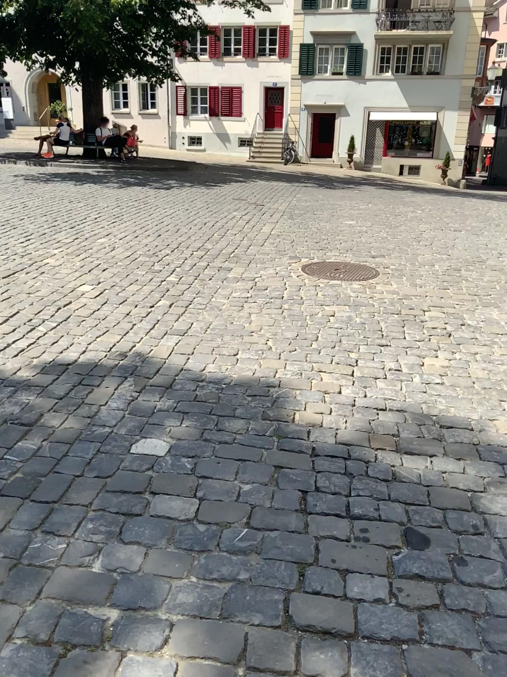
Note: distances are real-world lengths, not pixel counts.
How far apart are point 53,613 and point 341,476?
48.9 inches

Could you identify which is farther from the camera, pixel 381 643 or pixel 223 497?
pixel 223 497

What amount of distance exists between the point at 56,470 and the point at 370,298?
3.09 m

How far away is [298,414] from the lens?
296cm

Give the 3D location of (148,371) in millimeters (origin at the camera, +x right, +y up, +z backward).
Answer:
(-622, -194, -3381)

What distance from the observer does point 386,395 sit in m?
3.22

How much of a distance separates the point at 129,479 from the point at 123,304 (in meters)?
2.33

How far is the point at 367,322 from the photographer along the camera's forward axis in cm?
426

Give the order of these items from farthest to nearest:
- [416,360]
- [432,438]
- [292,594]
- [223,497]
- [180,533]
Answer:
[416,360] → [432,438] → [223,497] → [180,533] → [292,594]

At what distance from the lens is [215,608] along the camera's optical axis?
179 cm

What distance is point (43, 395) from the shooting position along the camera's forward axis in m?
3.06

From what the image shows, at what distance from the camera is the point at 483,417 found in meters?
3.03

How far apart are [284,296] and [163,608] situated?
3292mm

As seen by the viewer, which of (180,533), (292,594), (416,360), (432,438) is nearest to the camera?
(292,594)

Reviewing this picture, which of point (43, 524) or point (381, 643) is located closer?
point (381, 643)

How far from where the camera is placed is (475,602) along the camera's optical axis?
1.86 meters

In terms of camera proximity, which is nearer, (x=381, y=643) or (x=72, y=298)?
(x=381, y=643)

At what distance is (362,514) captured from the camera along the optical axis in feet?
7.36

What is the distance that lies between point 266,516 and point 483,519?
85cm

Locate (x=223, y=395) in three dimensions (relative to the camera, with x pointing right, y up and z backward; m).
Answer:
(-0.17, -0.31, -3.13)

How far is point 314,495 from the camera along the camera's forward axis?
2.34m

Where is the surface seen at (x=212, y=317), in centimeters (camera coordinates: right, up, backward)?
(-31, 16, -428)

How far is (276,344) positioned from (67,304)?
69.1 inches
